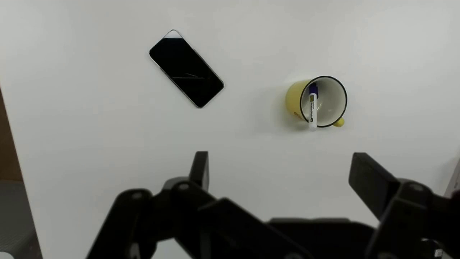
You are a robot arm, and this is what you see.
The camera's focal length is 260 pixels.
After mirroring the image horizontally, which of the two has the larger x coordinate, the phone or the mug? Answer: the phone
If this photo were mirrored by mistake, on which side of the mug would the phone appear, right or left? Answer: right
Which of the phone or the mug has the larger y coordinate if y increases upward in the image? Answer: the phone
